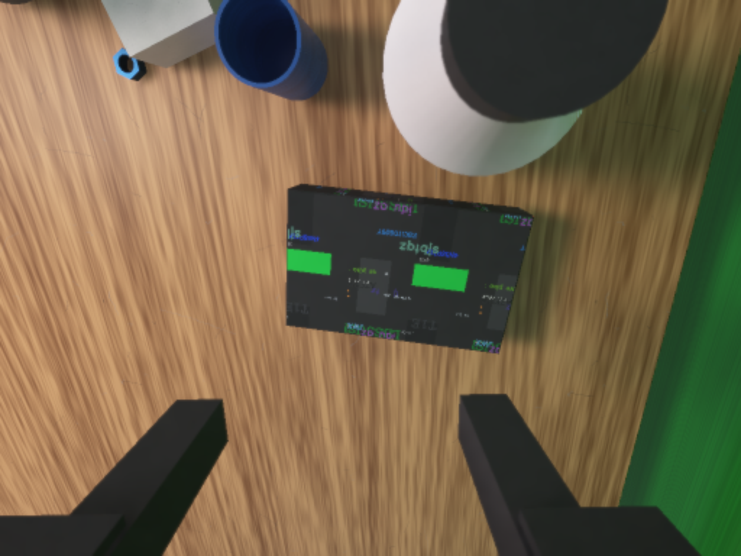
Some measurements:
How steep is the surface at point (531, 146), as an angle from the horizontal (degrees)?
Around 64 degrees

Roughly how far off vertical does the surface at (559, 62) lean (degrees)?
Around 90 degrees

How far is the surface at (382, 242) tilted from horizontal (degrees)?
Around 0 degrees

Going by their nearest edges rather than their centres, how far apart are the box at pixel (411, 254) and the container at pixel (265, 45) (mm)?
Around 43 mm

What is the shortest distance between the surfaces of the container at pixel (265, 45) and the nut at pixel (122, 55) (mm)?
Around 66 mm

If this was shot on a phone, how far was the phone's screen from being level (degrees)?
Around 21 degrees

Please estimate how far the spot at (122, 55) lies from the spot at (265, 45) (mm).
Around 78 mm

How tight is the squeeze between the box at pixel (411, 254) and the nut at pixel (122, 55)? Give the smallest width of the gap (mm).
Around 101 mm

